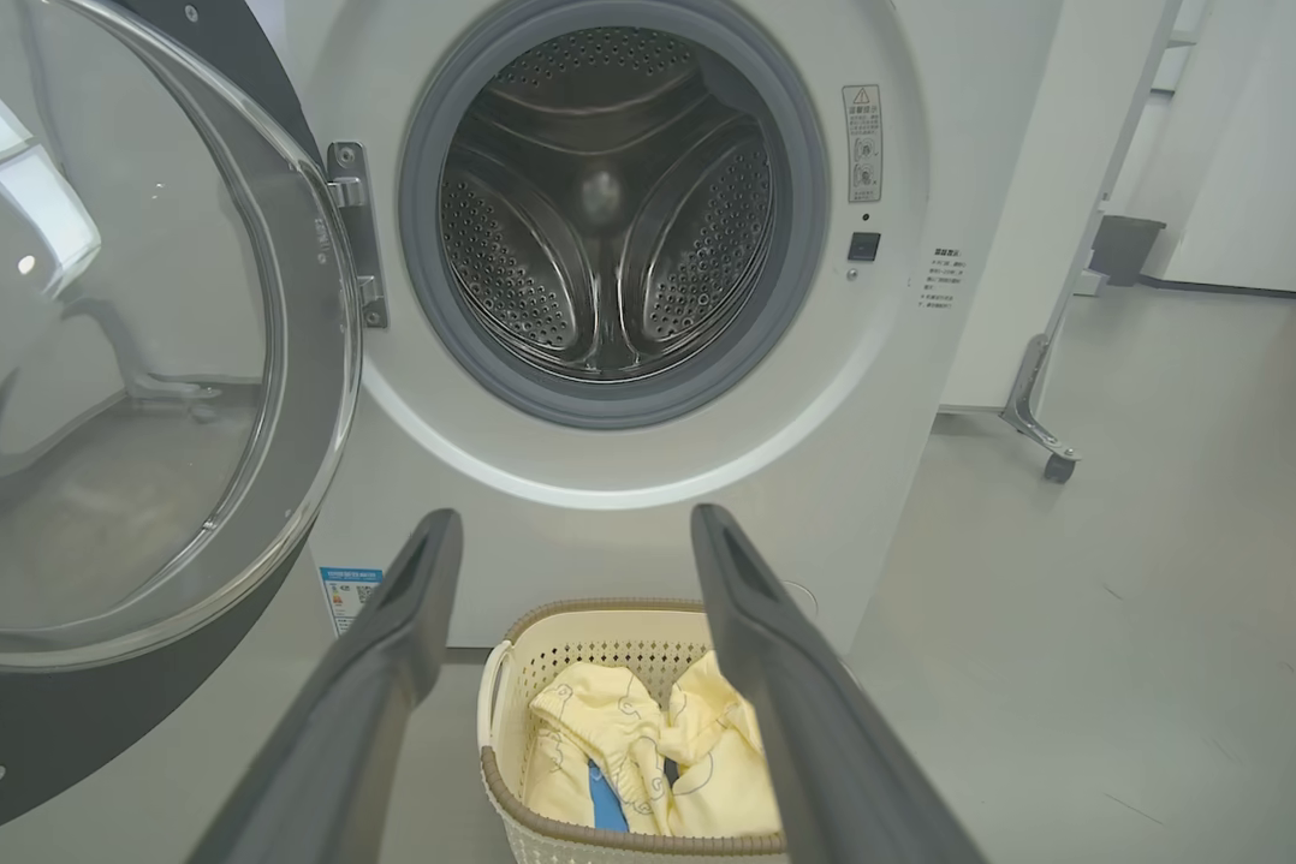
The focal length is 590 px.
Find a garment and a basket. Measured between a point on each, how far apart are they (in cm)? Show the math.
Garment: at (599, 711), depth ≈ 51.9 cm
Basket: at (637, 633), depth ≈ 56.9 cm
Gap across the image ≈ 6.8 cm
Depth gap = 56.9 - 51.9 = 5.0 cm
Straight-line distance = √(gap across the image² + depth gap²) = √(6.8² + 5.0²) = 8.4 cm
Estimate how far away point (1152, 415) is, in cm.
137.3
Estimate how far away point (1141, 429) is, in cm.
129.9
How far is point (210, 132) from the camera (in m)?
0.284
